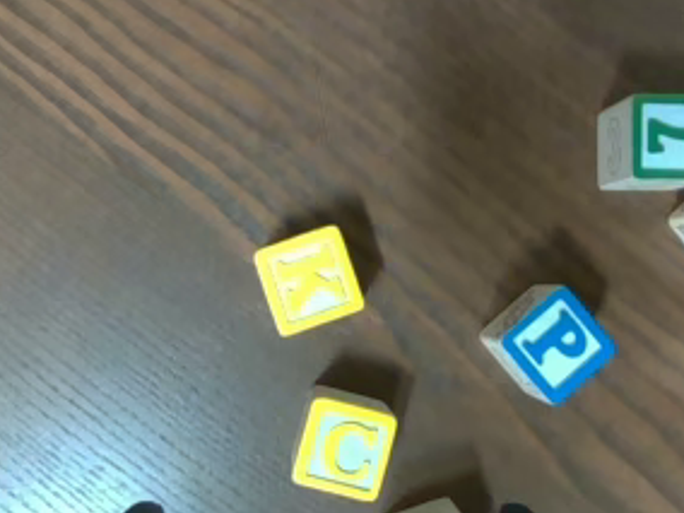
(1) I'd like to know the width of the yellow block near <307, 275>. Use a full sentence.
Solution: From the image, the width of the yellow block near <307, 275> is estimated at 3.0 centimetres.
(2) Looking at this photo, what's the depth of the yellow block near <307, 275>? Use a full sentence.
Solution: Measured from the camera, the yellow block near <307, 275> is 26.1 centimetres away.
